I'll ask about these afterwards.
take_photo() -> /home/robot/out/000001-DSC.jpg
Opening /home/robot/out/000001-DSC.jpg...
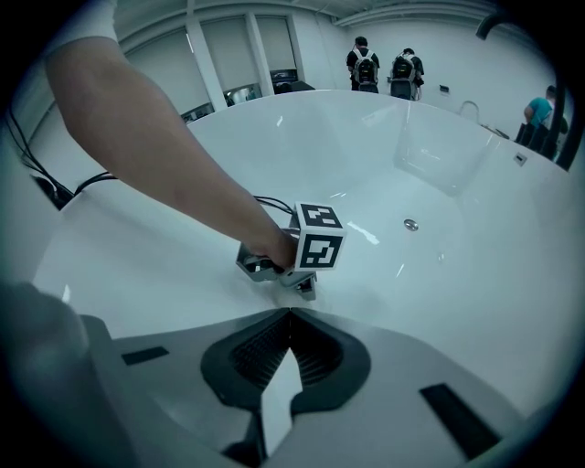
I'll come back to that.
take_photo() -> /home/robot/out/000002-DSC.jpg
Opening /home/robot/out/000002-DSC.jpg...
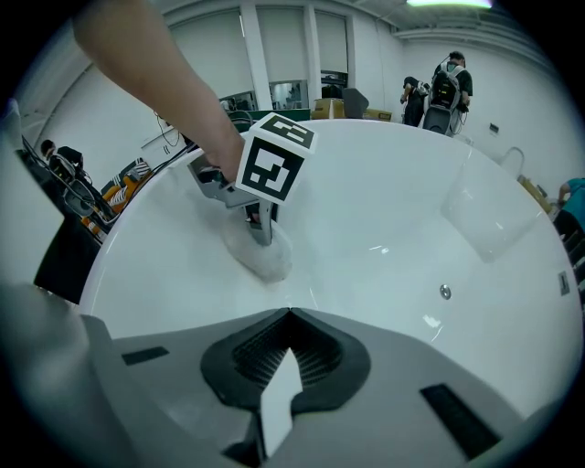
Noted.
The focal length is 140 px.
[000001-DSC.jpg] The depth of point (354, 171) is 60.4 centimeters.
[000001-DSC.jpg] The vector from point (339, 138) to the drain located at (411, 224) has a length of 46.1 centimeters.
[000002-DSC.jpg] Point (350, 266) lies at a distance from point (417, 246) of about 36.5 centimeters.
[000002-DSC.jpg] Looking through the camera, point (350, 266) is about 46.9 centimeters away.
